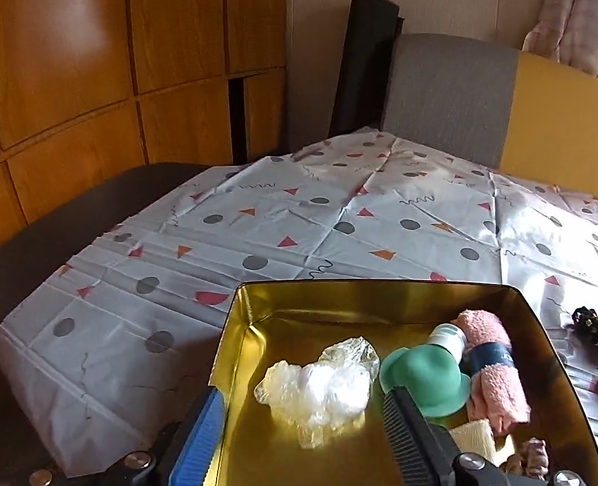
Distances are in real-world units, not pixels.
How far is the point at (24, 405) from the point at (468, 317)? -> 46 centimetres.
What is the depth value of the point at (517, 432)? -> 21 centimetres.
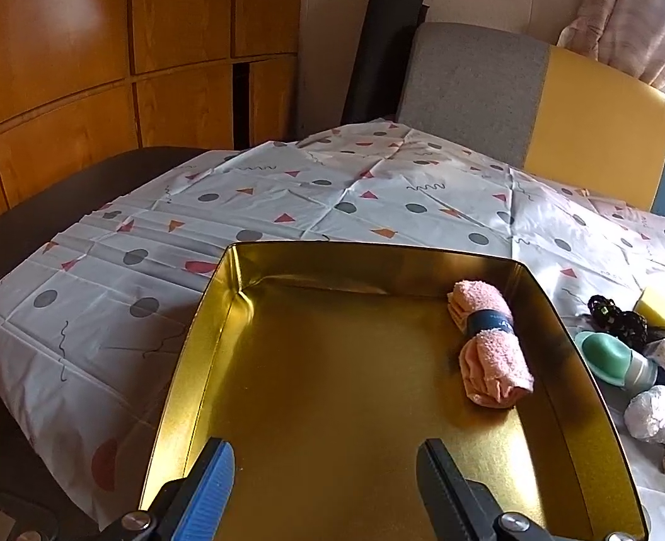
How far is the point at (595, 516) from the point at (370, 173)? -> 56 centimetres.
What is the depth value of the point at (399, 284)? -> 36 centimetres.
